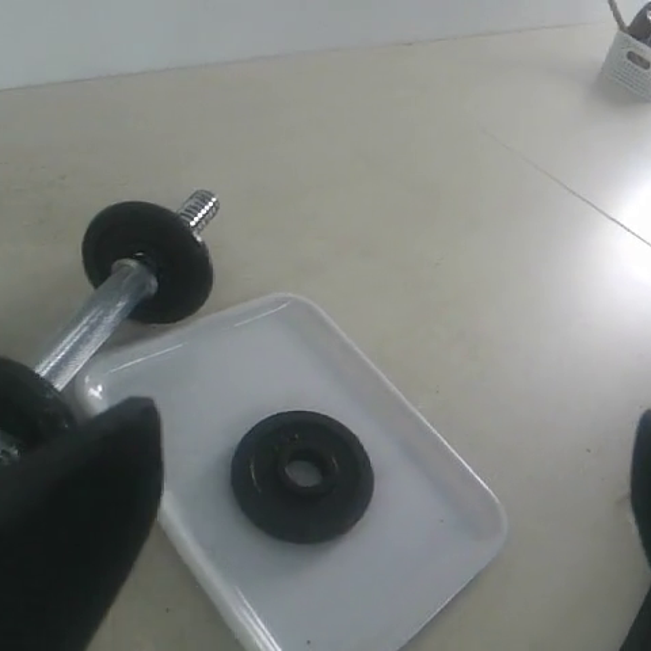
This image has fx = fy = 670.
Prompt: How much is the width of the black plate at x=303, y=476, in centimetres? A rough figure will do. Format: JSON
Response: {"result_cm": 9}

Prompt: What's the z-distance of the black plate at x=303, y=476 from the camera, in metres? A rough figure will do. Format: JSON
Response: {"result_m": 0.43}

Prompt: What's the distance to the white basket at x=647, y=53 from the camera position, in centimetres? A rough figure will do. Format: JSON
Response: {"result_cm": 122}

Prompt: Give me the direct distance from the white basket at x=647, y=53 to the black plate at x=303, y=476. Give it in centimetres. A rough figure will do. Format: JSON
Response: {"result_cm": 108}

